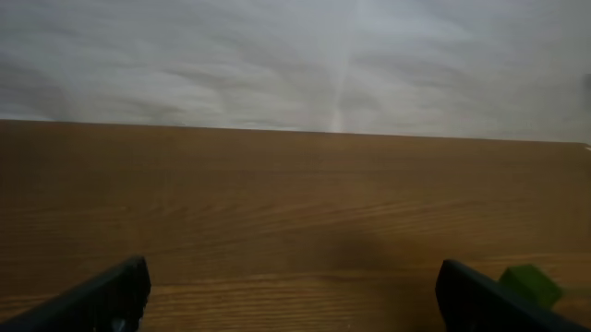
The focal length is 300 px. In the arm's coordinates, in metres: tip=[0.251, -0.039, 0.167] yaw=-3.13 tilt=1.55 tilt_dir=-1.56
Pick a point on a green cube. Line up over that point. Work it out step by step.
Green cube: pixel (524, 279)
Going straight down, the gripper lands: below the image
Error right in the image ≈ 0.176 m
Error up in the image ≈ 0.095 m
Image right, in the arm's axes = (cos(yaw), sin(yaw)) = (cos(-3.13), sin(-3.13)) = (-1.000, -0.012)
Image up, in the arm's axes = (-sin(yaw), cos(yaw)) = (0.012, -1.000)
Move = error right × image right + error up × image up = 0.176 × (-1.000, -0.012) + 0.095 × (0.012, -1.000) = (-0.175, -0.097) m
Target = tip + move = (0.251, -0.039) + (-0.175, -0.097) = (0.076, -0.136) m
Distance to move = √((-0.175)² + (-0.097)²) = 0.200 m
Already lined up (within 0.02 m)? 0.200 ≥ 0.02, so no
